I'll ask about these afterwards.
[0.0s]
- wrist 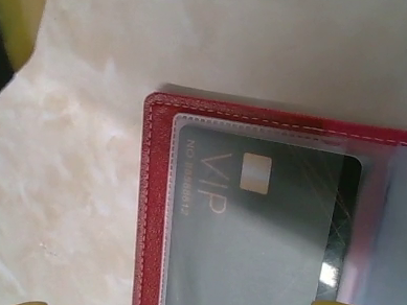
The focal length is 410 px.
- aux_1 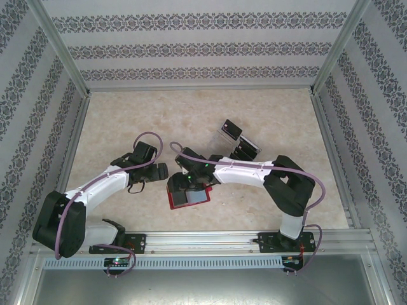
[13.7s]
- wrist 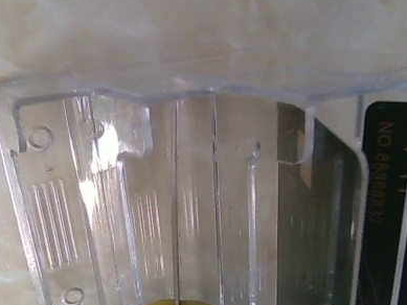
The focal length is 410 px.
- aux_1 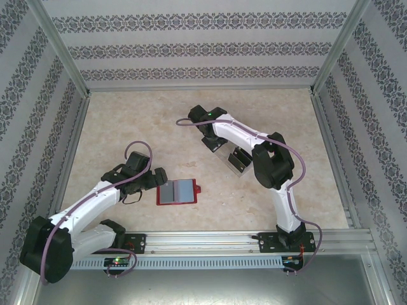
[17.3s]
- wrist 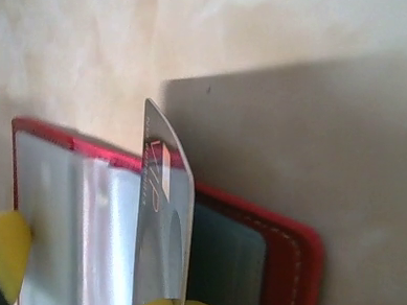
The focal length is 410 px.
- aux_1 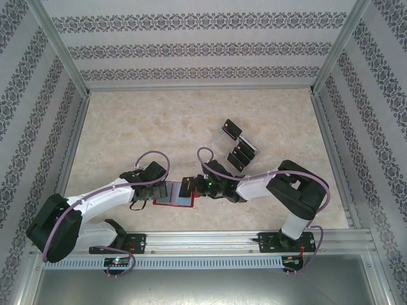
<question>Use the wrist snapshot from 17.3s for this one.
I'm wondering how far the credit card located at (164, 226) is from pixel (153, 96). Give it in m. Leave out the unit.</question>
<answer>0.037</answer>
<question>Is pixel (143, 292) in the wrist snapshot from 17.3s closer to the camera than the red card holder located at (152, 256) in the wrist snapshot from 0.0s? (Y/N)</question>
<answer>Y</answer>
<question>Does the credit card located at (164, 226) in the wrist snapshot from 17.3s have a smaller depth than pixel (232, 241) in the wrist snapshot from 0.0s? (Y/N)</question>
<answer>Y</answer>
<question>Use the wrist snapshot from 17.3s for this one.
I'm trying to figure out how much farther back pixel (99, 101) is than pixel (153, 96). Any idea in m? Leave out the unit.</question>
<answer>0.021</answer>
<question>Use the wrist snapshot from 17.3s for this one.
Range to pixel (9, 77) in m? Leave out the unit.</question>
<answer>0.193</answer>
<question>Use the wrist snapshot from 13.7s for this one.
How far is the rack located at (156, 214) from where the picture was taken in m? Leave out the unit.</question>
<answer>0.155</answer>
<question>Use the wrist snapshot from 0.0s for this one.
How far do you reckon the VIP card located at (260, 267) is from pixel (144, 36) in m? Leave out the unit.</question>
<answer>0.085</answer>
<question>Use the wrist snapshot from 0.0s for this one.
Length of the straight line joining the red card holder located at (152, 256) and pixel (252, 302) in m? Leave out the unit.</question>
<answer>0.040</answer>
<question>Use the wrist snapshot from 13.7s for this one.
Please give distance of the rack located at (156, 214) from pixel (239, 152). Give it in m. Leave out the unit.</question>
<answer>0.040</answer>
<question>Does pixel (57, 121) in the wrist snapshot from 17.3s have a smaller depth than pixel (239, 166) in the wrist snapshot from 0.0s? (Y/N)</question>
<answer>N</answer>
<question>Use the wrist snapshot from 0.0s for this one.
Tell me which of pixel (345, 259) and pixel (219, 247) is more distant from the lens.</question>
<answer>pixel (219, 247)</answer>
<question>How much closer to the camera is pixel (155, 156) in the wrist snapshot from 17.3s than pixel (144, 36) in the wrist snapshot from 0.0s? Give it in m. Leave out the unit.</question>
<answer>0.031</answer>
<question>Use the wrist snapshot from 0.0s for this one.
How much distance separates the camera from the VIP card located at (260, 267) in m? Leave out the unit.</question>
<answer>0.134</answer>
